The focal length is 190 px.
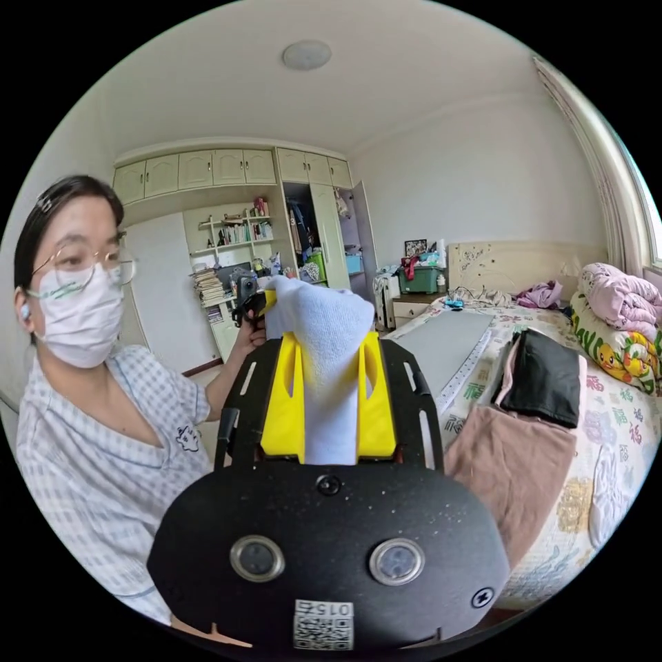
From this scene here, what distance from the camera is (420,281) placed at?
237.0 centimetres

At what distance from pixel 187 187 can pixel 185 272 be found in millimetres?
1168

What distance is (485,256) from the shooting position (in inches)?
71.68

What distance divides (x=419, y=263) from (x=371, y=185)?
172.9 cm

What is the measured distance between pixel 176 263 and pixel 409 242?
11.373 ft

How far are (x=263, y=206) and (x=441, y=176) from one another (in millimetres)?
2681

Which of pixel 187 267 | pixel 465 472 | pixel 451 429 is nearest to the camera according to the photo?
pixel 465 472

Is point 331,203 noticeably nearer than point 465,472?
No

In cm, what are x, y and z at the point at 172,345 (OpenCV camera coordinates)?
(-230.5, 16.8, 226.7)

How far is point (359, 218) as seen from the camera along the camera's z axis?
3111 mm

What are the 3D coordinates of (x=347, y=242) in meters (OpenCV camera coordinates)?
(0.316, -1.717, 3.391)

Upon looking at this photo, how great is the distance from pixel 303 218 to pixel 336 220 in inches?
23.24

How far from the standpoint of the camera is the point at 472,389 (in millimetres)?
662

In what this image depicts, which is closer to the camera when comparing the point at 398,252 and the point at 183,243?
the point at 183,243

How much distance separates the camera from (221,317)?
7.305 ft

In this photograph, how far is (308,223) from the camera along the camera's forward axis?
9.021ft

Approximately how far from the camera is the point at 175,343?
229.4 centimetres

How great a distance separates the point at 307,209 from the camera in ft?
8.88

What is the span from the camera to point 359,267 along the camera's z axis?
3.46 metres

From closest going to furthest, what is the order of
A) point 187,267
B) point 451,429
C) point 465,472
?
point 465,472
point 451,429
point 187,267

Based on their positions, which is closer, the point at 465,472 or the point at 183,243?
the point at 465,472

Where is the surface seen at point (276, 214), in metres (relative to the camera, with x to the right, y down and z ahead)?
(-0.817, -1.809, 2.538)

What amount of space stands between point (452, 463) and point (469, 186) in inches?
116.09
